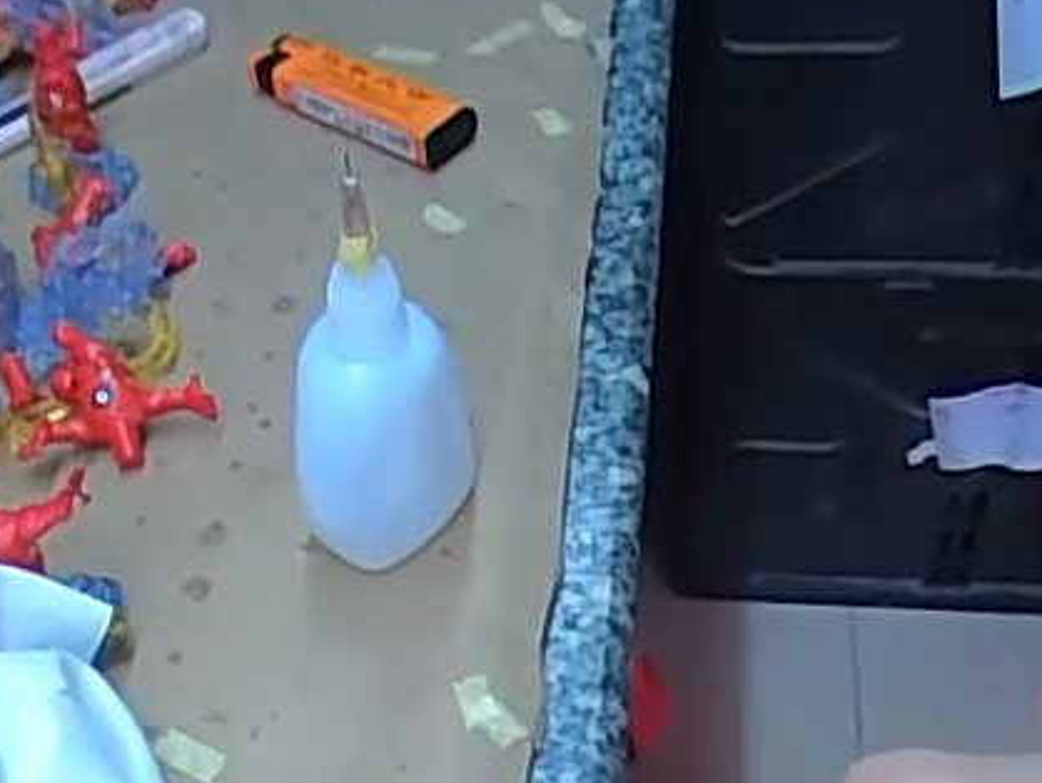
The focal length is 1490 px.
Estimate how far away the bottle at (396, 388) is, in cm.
32.4
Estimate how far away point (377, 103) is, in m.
0.453
